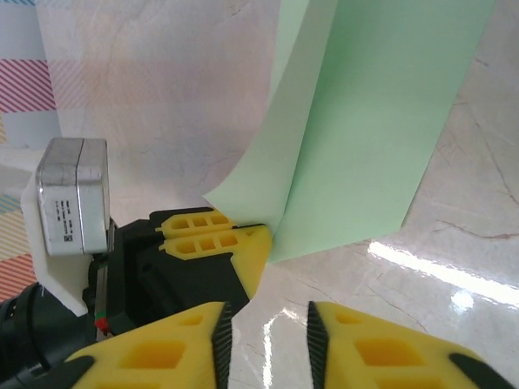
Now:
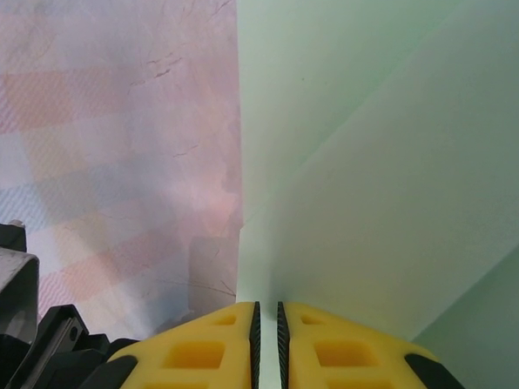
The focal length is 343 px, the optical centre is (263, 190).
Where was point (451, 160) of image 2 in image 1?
[367, 24]
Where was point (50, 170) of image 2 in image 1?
[136, 107]
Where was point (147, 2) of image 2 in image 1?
out of view
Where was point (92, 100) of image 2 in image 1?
[184, 41]
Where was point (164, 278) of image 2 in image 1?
[218, 159]
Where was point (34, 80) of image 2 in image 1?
[139, 38]
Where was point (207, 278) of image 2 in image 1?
[249, 144]
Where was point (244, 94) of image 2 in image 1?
[280, 14]
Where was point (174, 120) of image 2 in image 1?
[239, 40]
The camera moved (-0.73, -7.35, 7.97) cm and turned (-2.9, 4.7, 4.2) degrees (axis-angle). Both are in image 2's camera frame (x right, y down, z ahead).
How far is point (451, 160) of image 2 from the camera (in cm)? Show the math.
In image 1: (367, 24)
Lens distortion: small
Corrected for the turn = (367, 24) rotated by (2.9, -4.7, -4.2) degrees = (326, -1)
Parallax in y = -1 - 160 = -161 px
Pixels from centre = -1 - 190 = -191 px
Depth = (focal length * move down - pixels from centre * move ahead) / parallax = (343 * (-7.35) - (-191) * 7.97) / (-161) = (-2521.05 - (-1522.27)) / (-161) = -998.78 / (-161) = 6.2 cm
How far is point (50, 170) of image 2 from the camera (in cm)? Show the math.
In image 1: (136, 107)
Lens distortion: small
Corrected for the turn = (136, 107) rotated by (2.9, -4.7, -4.2) degrees = (94, 96)
Parallax in y = 96 - 170 = -74 px
Pixels from centre = 96 - 190 = -94 px
Depth = (focal length * move down - pixels from centre * move ahead) / parallax = (343 * (-7.35) - (-94) * 7.97) / (-74) = (-2521.05 - (-749.18)) / (-74) = -1771.87 / (-74) = 23.9 cm
